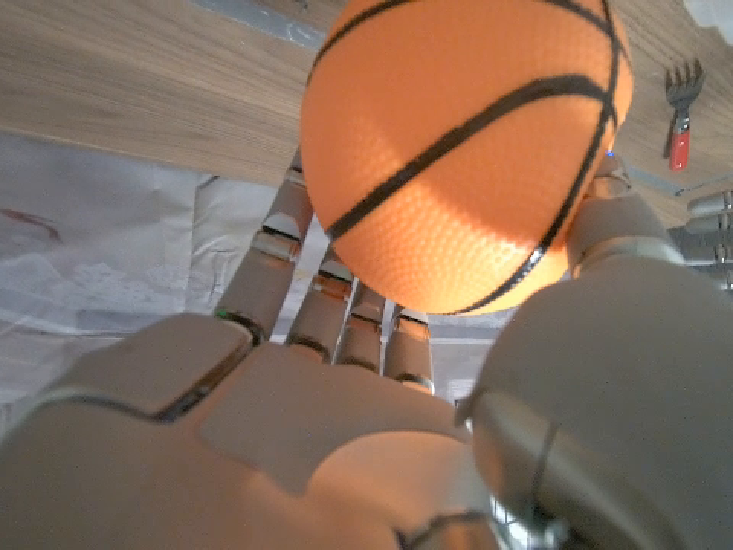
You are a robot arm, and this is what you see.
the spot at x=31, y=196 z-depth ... 0.390 meters
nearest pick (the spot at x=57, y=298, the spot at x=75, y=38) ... the spot at x=75, y=38
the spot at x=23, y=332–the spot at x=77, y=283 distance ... 0.061 meters
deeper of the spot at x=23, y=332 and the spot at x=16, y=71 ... the spot at x=23, y=332
